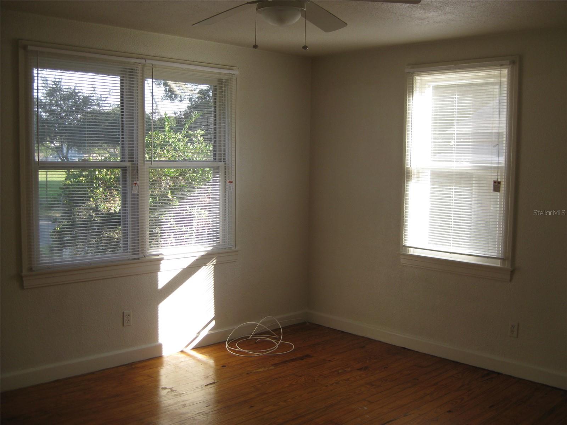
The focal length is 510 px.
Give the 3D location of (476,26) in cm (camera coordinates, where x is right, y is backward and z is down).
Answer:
(130, -346, -126)

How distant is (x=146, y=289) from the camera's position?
394 centimetres

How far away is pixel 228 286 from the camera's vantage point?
14.5 feet

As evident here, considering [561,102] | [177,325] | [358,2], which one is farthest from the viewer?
[177,325]

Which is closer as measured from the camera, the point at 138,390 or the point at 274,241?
the point at 138,390

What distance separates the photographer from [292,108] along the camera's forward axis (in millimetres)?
4727

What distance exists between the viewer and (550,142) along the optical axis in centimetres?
352

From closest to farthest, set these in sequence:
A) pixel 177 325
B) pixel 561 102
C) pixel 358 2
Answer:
1. pixel 358 2
2. pixel 561 102
3. pixel 177 325

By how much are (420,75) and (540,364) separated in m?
2.33

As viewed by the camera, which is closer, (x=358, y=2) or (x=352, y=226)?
(x=358, y=2)

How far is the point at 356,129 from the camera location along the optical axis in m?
4.52

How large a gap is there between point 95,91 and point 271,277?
2.20m

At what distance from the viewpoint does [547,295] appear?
359 centimetres

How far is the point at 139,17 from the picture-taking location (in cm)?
336

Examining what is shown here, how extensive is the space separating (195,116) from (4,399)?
2372 millimetres

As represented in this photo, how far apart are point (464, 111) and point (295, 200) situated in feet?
5.61

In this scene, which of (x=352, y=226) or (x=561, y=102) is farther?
(x=352, y=226)

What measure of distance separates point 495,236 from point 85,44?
10.6 ft

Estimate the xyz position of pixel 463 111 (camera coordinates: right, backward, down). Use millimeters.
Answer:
(1367, -3887, -771)

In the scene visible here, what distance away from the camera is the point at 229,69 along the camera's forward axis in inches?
166

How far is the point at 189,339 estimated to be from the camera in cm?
420

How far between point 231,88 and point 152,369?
2.31 m

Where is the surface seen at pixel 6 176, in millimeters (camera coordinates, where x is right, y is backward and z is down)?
(-1788, -3307, -235)
